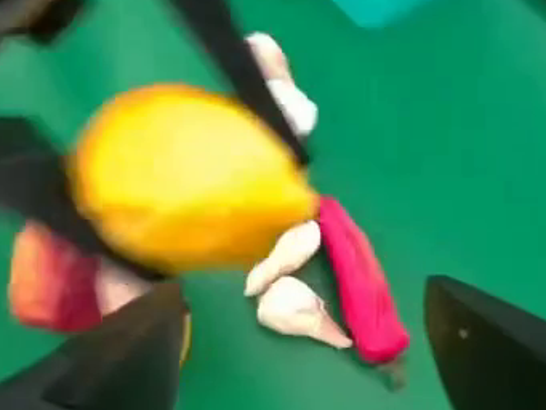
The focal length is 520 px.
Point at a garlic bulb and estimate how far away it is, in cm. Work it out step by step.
Position in the image: (290, 309)
Endpoints: (262, 293), (348, 336)
Apparent size = √((348 − 262)² + (336 − 293)²) = 96 px
Real size ≈ 6.8 cm
Distance from the camera = focal length × real size ÷ apparent size = 520 × 6.8 ÷ 96 = 36.8 cm
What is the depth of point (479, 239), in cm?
39.4
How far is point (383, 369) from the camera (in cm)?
35.5
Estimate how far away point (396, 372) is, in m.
0.354
